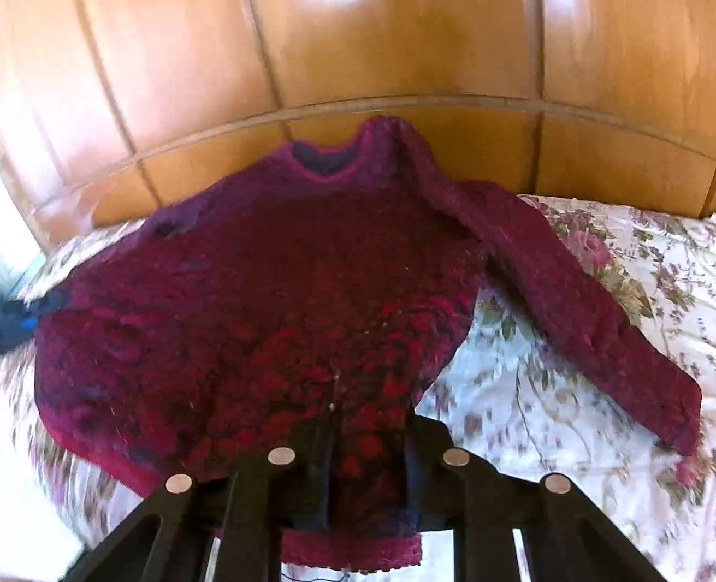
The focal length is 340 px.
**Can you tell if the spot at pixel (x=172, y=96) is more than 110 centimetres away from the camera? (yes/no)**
No

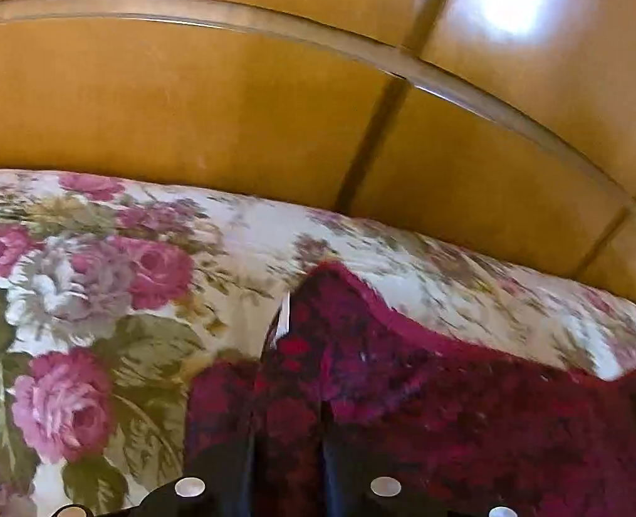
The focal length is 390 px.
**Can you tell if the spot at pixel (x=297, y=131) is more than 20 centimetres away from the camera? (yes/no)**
Yes

